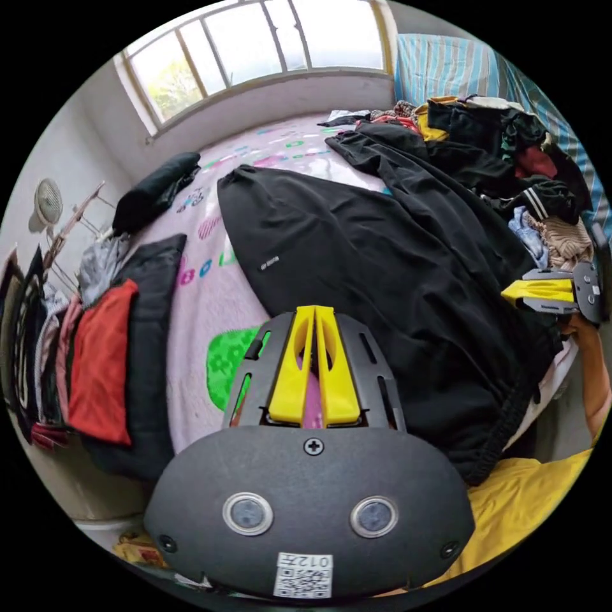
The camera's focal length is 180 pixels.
The depth of the surface at <336, 254> is 339 millimetres.
The scene depth at the surface at <401, 282> is 292 millimetres.
As for the surface at <299, 290> and the surface at <207, 256>, the farther away is the surface at <207, 256>.
The Euclidean distance from the surface at <164, 381> to the surface at <336, 254> measures 440 millimetres.
Ranking the surface at <215, 160> and the surface at <176, 269> by depth, the farther comes out as the surface at <215, 160>.
